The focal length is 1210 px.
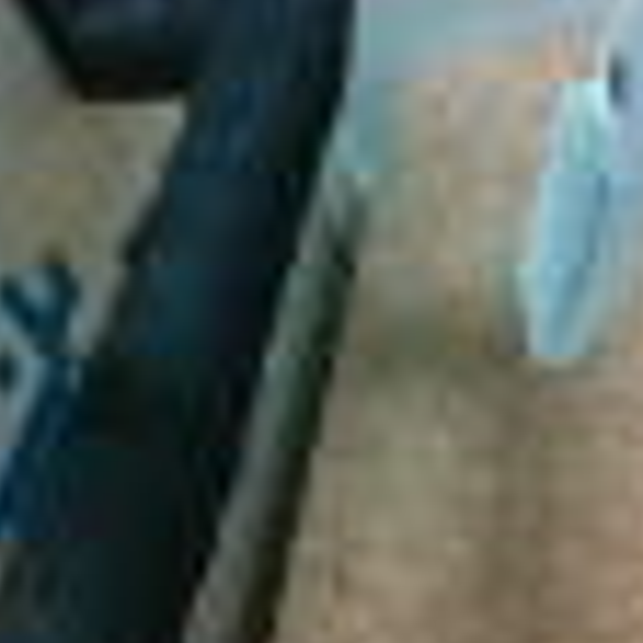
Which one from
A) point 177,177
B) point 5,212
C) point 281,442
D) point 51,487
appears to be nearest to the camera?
point 51,487

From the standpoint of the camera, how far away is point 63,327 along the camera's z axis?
11.73 inches

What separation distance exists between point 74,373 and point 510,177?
198 millimetres

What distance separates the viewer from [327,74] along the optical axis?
0.837 ft

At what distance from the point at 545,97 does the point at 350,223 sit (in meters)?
0.09

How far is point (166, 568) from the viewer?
18.4cm

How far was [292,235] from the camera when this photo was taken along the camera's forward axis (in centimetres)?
23.3

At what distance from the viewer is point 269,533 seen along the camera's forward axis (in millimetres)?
383

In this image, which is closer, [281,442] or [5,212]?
[5,212]

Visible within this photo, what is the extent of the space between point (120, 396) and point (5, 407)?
8.8cm

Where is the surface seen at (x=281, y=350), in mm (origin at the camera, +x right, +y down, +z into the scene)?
(-14, 10, 410)

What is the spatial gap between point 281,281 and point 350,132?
0.31 m

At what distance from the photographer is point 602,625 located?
314mm

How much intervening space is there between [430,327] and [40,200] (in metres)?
0.15

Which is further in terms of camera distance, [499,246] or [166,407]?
[499,246]

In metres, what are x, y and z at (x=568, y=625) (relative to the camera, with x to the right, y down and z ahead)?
(0.064, 0.079, 0.318)

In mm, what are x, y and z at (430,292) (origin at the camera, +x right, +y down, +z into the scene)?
(37, -10, 413)

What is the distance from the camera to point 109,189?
320 mm

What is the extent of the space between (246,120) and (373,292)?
0.19 metres

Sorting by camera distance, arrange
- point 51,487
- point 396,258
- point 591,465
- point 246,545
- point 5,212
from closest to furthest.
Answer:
point 51,487, point 5,212, point 591,465, point 246,545, point 396,258

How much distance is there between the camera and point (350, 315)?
420 millimetres

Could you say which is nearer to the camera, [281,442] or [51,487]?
[51,487]

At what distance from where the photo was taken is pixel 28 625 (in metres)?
0.17
